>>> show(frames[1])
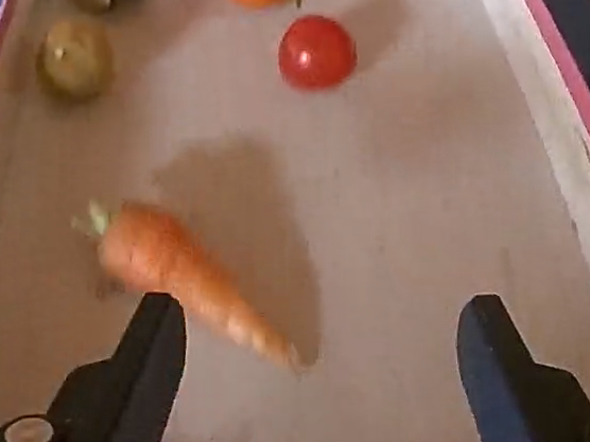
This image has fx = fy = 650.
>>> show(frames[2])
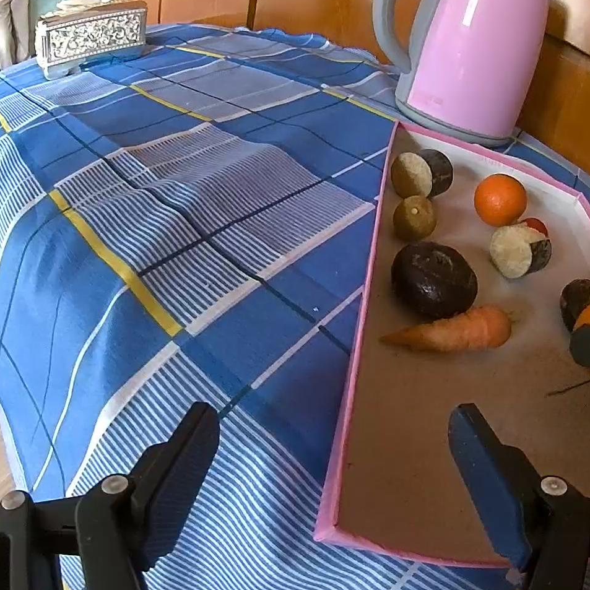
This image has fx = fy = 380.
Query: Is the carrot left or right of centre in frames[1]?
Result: left
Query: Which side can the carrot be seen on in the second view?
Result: right
